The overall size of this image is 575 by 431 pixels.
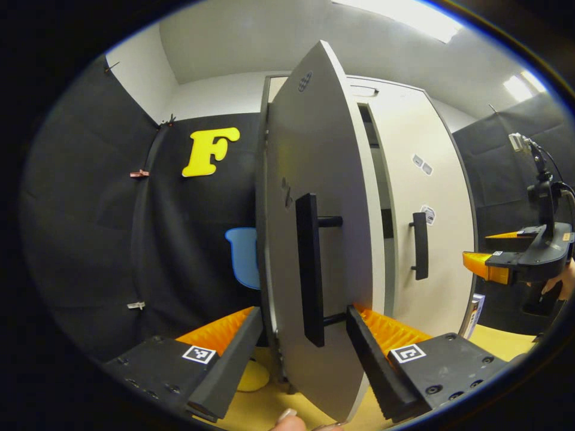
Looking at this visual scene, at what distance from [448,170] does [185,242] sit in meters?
0.977

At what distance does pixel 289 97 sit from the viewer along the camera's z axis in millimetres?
294

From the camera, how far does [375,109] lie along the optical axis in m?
0.375

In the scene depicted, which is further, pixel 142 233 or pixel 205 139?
pixel 205 139

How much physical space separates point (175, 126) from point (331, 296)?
1.160m

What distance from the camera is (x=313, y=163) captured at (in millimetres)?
212

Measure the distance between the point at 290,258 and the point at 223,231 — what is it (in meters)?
0.611

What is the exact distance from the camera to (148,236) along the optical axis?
2.289ft

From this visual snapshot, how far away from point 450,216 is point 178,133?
3.953 ft

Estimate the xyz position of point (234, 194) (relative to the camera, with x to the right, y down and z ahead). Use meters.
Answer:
(-0.241, -0.106, 0.843)

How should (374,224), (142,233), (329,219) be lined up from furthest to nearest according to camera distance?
(142,233)
(329,219)
(374,224)

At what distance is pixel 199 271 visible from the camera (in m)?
0.749

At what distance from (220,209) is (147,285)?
543 millimetres

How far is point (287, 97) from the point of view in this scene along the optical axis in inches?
12.11

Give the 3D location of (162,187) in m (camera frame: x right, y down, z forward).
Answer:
(-0.590, -0.149, 0.757)

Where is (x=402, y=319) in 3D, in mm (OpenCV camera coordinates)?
(224, 235, 276)

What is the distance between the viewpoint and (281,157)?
12.35 inches

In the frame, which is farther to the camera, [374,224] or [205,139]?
[205,139]

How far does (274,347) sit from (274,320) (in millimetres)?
86

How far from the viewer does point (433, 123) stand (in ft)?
1.192

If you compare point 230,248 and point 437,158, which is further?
point 230,248

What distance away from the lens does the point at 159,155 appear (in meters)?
0.779

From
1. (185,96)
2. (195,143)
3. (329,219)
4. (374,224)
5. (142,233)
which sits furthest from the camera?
(185,96)
